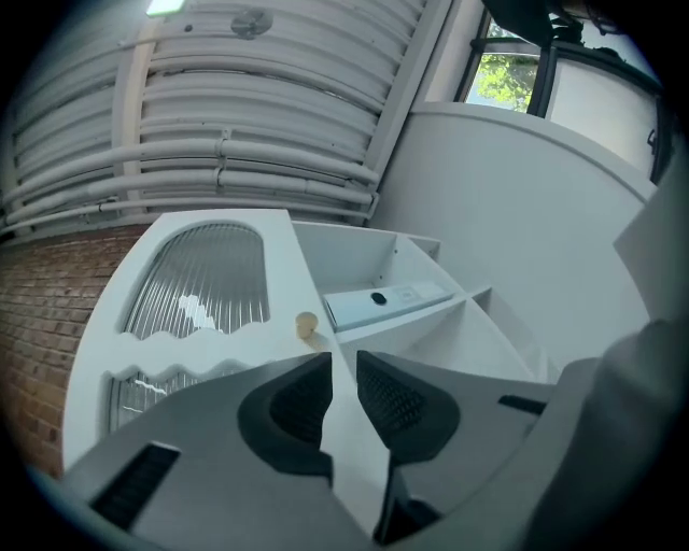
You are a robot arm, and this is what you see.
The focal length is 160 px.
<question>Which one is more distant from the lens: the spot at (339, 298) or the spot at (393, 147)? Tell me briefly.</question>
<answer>It's the spot at (393, 147).</answer>
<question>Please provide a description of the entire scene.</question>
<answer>A gripper with dark fingertips is in the foreground, facing a white cabinet whose door has ribbed, see-through panels and a pale round knob. Beside the door are open white compartments, one of which holds a flat white object with a dark oval spot on it. Brickwork is visible on the left, white pipes run along the corrugated ceiling, and green foliage can be seen through a window at the upper right.</answer>
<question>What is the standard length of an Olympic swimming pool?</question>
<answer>An Olympic swimming pool is 50 metres long.</answer>
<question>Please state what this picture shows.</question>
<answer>The picture shows a wide-angle view past a gripper's dark fingertips toward a white cabinet with ribbed, see-through door panels, in a room with a brick wall and a corrugated ceiling.</answer>
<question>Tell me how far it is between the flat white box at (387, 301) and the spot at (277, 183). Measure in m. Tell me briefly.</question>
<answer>They're about 0.992 meters apart.</answer>
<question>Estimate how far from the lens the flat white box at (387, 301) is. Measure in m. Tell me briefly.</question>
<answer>It's roughly 0.270 meters from the lens.</answer>
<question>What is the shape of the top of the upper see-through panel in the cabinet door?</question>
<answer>Arched, with rounded corners</answer>
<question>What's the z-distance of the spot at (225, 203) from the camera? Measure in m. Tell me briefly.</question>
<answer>Close to 0.844 meters.</answer>
